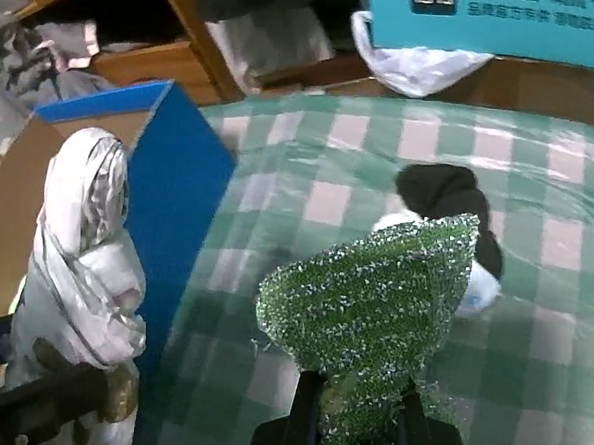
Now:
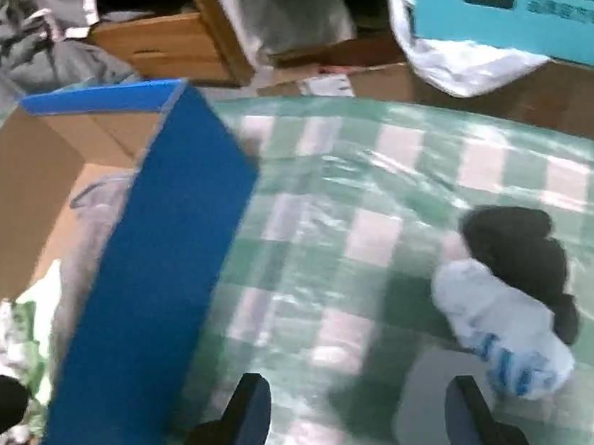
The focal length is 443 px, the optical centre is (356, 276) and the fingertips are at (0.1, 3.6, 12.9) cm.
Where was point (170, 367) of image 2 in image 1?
[158, 321]
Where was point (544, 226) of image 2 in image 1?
[468, 180]
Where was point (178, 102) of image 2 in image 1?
[165, 100]
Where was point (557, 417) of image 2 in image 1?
[491, 342]
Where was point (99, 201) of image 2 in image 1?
[103, 186]
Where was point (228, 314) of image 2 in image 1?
[210, 271]
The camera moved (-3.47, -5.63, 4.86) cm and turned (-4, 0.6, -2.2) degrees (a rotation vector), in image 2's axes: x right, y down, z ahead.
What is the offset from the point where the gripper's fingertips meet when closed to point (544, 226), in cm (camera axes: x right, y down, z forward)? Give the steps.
Same point in image 1: (468, 180)
Lens distortion: too large to triangulate
Depth: about 23.9 cm
Right of the camera: about 10.8 cm
Down from the camera: about -2.9 cm
From the fingertips = (right, down, depth) - fingertips = (10.8, -2.9, 23.9) - (0.1, 3.6, 12.9) = (10.7, -6.5, 11.0) cm
Between the fingers? no
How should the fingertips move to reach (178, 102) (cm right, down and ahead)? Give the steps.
Same point in image 1: (165, 100)
Lens distortion: too large to triangulate
Depth: about 21.8 cm
Right of the camera: about -9.9 cm
Down from the camera: about -9.6 cm
From the fingertips = (right, down, depth) - fingertips = (-9.9, -9.6, 21.8) - (0.1, 3.6, 12.9) = (-10.0, -13.2, 8.9) cm
Between the fingers? no
